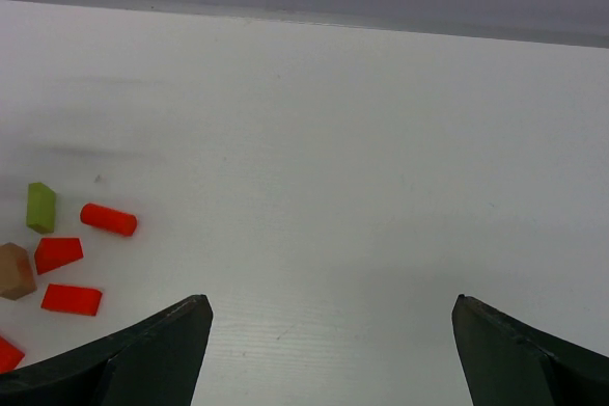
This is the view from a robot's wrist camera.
If the red cylinder at 100,217 were slid sideways to the nearer side edge of the photo, which edge would it reach, right or left?

left

Suppose a check flags an error unless the red wedge-like block at 56,251 sits right of the gripper from the camera's view. Would the check pass?

no

Does the right half of the photo contain less or more of the red wedge-like block at 56,251 than the left half?

less

Which of the tan block at 17,279 or the red cylinder at 100,217 would a wiper moving upward from the image's bottom border reach sooner?

the tan block

In a Cartesian frame with y pointing up over the image, would subtracting the y of the tan block at 17,279 from the y of the red cylinder at 100,217 give a negative or positive number?

positive

Which vertical line of a 3x3 composition grid lies closer to the tan block at 17,279: left or right?

left

